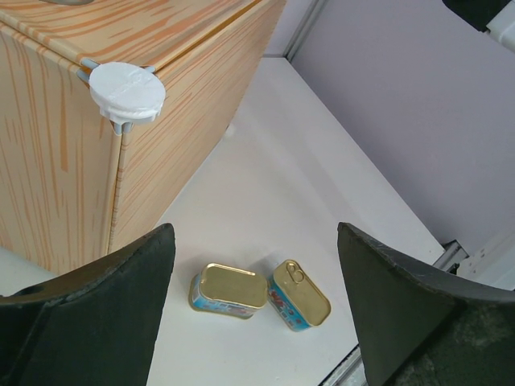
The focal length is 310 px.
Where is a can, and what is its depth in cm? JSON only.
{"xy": [295, 297], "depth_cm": 45.3}
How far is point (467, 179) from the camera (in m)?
0.735
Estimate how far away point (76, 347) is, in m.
0.070
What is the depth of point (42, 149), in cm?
21.2
